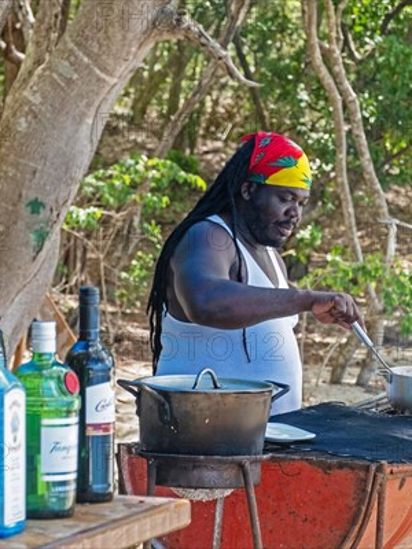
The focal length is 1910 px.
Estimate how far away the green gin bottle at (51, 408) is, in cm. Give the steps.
Endpoints: (41, 320), (58, 518)
Actual size ≈ 32.8 cm
Apparent size = sqrt((58 - 41)^2 + (518 - 320)^2) = 199 px
Distance = focal length * actual size / apparent size = 1910 * 32.8 / 199 = 314.8 cm
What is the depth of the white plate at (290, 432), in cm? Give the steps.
Endpoints: (265, 430), (316, 436)
Actual size ≈ 13.4 cm
Apparent size = sqrt((316 - 265)^2 + (436 - 430)^2) = 51 px
Distance = focal length * actual size / apparent size = 1910 * 13.4 / 51 = 501.8 cm
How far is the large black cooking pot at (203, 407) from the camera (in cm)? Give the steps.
Endpoints: (121, 387), (290, 387)
Actual size ≈ 37.6 cm
Apparent size = 290 - 121 = 169 px
Distance = focal length * actual size / apparent size = 1910 * 37.6 / 169 = 424.9 cm
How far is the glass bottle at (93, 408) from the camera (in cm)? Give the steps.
Endpoints: (84, 286), (101, 502)
Actual size ≈ 38.3 cm
Apparent size = sqrt((101 - 84)^2 + (502 - 286)^2) = 217 px
Distance = focal length * actual size / apparent size = 1910 * 38.3 / 217 = 337.1 cm
